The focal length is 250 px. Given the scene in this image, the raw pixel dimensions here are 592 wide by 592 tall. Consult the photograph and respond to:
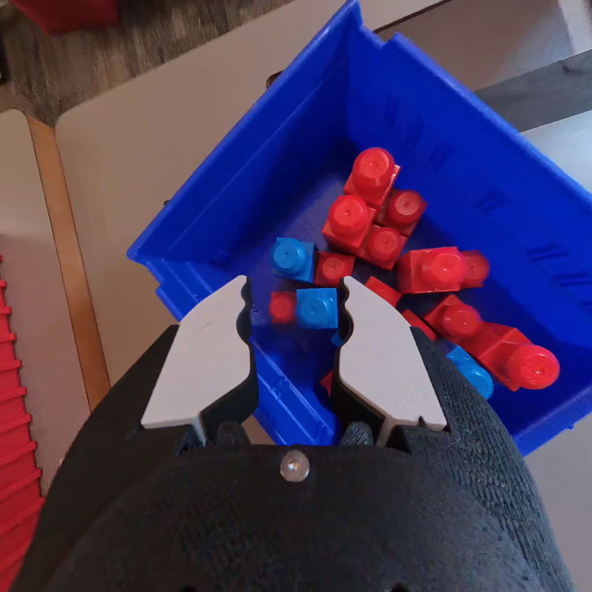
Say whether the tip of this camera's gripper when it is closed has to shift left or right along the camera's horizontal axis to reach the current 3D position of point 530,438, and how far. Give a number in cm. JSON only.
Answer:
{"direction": "right", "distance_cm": 16.5}

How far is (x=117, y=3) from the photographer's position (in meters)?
1.120

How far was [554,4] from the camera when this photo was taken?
209 mm

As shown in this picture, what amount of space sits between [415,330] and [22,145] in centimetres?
45.1

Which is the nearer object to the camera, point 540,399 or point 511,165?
point 511,165

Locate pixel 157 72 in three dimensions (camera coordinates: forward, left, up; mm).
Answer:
(282, 157, 254)

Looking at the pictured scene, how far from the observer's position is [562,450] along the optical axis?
0.213 m

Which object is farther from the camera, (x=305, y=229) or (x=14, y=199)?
(x=14, y=199)

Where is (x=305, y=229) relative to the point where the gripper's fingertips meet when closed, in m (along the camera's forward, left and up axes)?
(0.107, -0.010, 0.059)

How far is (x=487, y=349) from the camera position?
171 millimetres

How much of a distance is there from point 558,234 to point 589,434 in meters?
0.190

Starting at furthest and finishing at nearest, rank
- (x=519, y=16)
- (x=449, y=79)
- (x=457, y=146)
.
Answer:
1. (x=519, y=16)
2. (x=457, y=146)
3. (x=449, y=79)

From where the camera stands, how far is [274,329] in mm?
259

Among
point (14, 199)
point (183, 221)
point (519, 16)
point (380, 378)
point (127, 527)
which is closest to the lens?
point (127, 527)

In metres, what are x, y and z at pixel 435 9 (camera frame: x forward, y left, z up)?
(0.227, -0.128, 0.262)

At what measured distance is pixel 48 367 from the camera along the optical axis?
0.934 ft

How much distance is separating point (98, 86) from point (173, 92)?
1.432 m

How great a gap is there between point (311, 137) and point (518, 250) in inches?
7.09

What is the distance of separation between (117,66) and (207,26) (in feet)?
1.550

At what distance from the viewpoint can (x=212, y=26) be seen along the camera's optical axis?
106.0 cm

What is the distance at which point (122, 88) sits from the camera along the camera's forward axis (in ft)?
0.954

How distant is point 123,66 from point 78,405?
1575 mm

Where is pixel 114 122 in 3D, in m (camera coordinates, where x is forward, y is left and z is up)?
(0.293, 0.214, 0.205)

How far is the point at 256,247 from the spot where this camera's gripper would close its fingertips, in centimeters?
13.1

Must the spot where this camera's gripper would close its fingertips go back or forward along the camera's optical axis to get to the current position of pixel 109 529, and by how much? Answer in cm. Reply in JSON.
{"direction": "back", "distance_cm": 10.3}

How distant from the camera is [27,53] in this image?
4.147 ft
